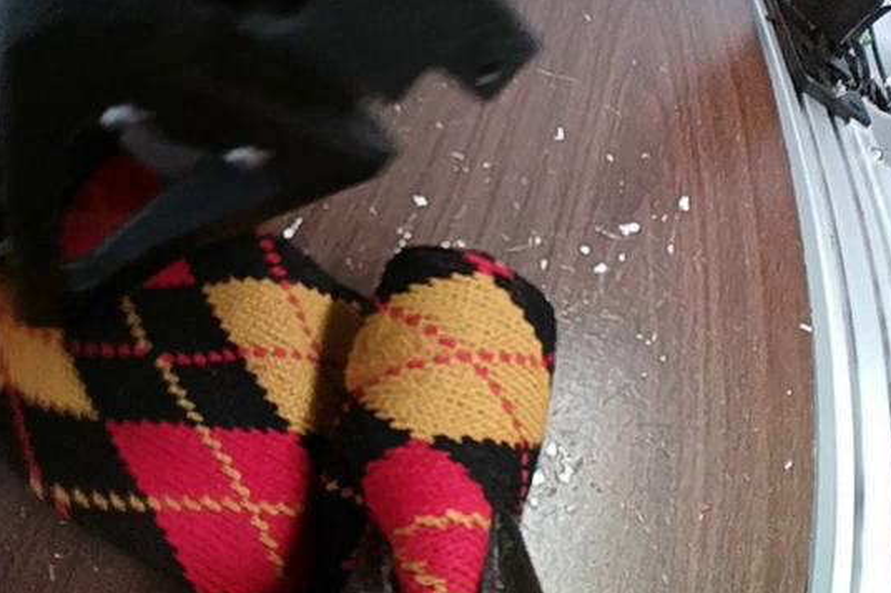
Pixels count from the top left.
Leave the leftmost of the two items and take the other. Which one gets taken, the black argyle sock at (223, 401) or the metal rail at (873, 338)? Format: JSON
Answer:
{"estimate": "the metal rail"}
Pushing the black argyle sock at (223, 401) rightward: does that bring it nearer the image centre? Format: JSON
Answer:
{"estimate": "yes"}
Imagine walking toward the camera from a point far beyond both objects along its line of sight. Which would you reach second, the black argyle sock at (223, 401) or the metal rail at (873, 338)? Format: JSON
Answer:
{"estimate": "the black argyle sock"}
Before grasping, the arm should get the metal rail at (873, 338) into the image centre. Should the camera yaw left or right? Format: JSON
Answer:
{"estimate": "right"}
